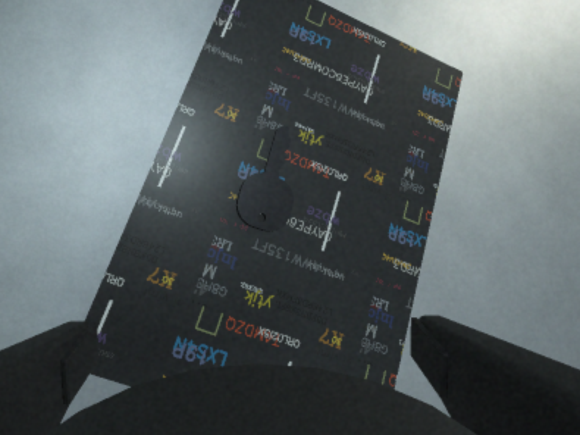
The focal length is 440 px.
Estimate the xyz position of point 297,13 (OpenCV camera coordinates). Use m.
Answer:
(0.003, -0.105, 0.216)

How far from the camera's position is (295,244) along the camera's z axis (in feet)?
0.661

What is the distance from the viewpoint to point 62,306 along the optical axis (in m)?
0.179

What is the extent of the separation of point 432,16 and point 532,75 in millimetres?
77

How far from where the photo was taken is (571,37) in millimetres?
302

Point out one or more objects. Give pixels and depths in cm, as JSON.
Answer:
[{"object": "book", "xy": [335, 174], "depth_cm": 21.3}]

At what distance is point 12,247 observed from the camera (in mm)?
175

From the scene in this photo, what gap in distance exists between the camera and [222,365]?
0.185 metres

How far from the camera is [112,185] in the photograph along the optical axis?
0.191 metres

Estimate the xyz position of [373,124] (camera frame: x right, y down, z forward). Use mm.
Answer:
(42, -48, 223)

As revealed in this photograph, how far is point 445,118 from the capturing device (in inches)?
9.40

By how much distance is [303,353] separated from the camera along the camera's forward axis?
0.646 feet
